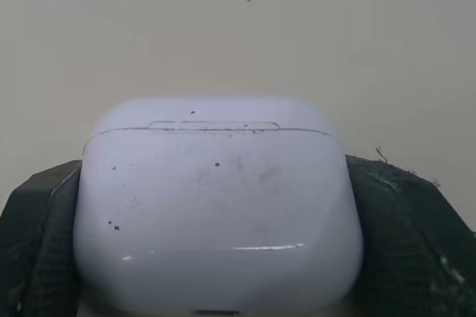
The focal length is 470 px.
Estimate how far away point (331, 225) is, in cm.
7.6
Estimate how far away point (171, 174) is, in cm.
8.0
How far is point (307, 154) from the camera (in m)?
0.083
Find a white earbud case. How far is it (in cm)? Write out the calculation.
Location: (217, 202)
Opposite edges: (77, 209), (355, 209)
Size in the image = 355 − 77 = 278 px
Actual size ≈ 4.7 cm
Depth = focal length × actual size ÷ size in the image = 470 × 4.7 ÷ 278 = 7.9 cm
